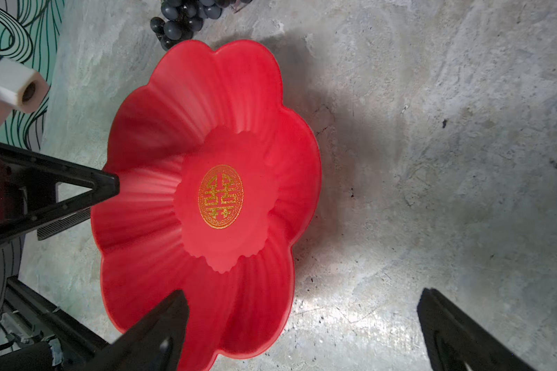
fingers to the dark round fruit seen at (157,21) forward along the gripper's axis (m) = 0.273
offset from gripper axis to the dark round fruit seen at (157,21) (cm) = 17.4 to the left, 10.9 up
